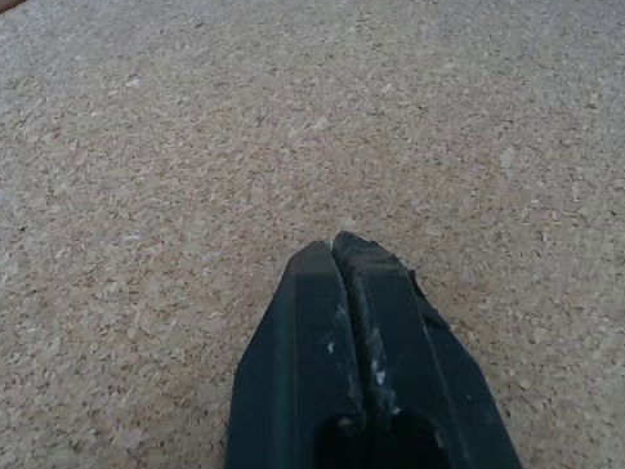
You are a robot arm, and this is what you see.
Q: Give an estimate of the distance between the spot at [333, 66] and the spot at [98, 450]. In centimeters, please.
A: 12.1 cm.
Q: Can you estimate how far the spot at [418, 204] is from the spot at [257, 19], in centimeters?
A: 9.9 cm.
Q: Compare the spot at [572, 354] with the spot at [257, 19]: which one is closer to the camera?
A: The spot at [572, 354].
